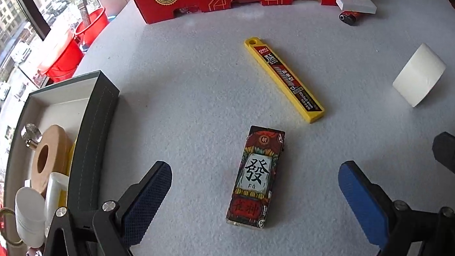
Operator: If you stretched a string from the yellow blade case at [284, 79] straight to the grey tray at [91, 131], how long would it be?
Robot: 17.1 centimetres
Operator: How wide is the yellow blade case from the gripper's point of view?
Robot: 1.6 centimetres
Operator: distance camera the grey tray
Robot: 12.7 centimetres
